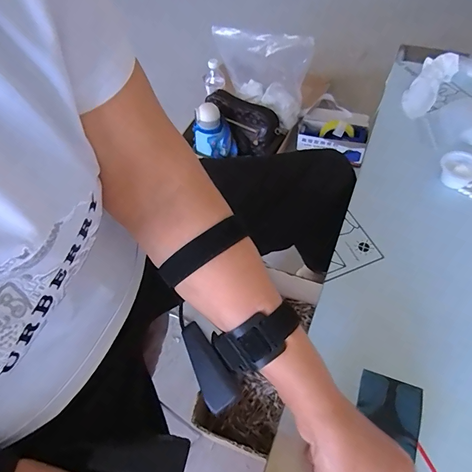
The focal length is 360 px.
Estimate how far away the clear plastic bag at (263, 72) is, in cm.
109.0
